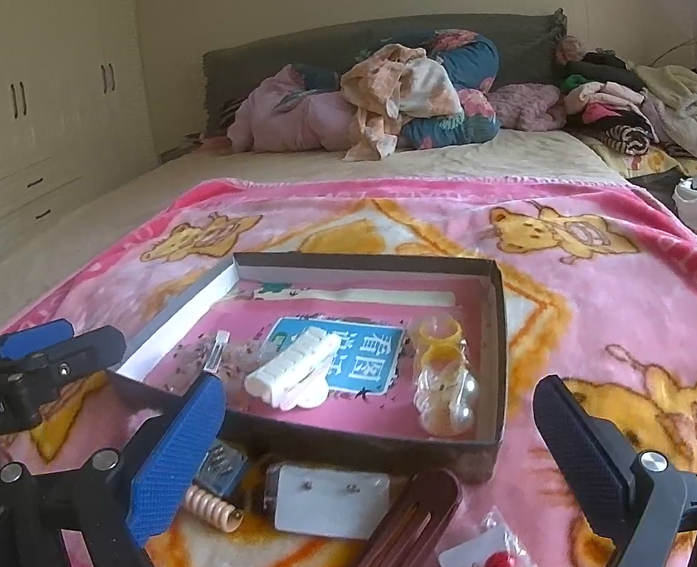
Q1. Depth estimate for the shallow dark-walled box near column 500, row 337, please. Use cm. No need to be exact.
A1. 27 centimetres

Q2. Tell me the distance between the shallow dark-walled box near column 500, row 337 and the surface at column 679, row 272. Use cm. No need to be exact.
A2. 29 centimetres

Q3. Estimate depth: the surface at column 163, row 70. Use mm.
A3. 2387 millimetres

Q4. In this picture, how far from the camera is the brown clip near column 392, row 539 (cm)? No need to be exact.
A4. 17 centimetres

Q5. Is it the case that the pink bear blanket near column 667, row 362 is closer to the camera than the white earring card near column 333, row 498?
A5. no

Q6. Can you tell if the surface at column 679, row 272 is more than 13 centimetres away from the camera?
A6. yes

